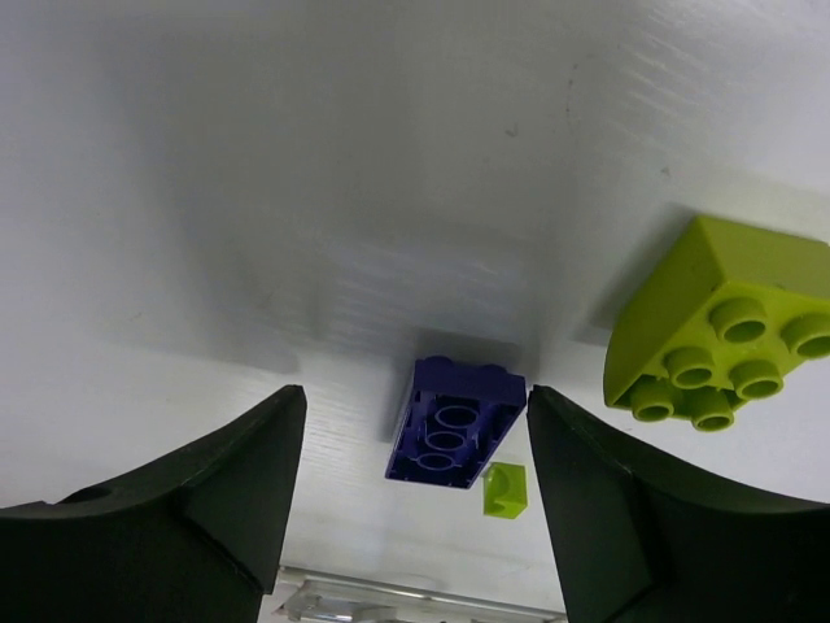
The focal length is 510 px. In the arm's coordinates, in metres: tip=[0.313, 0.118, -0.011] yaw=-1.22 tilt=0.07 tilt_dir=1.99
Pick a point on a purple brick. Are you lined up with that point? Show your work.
Purple brick: pixel (462, 408)
Going straight down, the gripper lands at: (415, 392)
Gap right in the picture ≈ 0.013 m
Gap up in the picture ≈ 0.001 m
Picture right, in the arm's axes = (cos(yaw), sin(yaw)) = (cos(-1.22), sin(-1.22)) = (0.344, -0.939)
Picture up, in the arm's axes = (-sin(yaw), cos(yaw)) = (0.939, 0.344)
Move = gap right × picture right + gap up × picture up = 0.013 × (0.344, -0.939) + 0.001 × (0.939, 0.344) = (0.005, -0.012) m
New position = tip + move = (0.313, 0.118) + (0.005, -0.012) = (0.318, 0.106) m
Length of the move = √(0.005² + (-0.012)²) = 0.013 m
Lined up (within 0.02 m)? 0.013 < 0.02, so yes
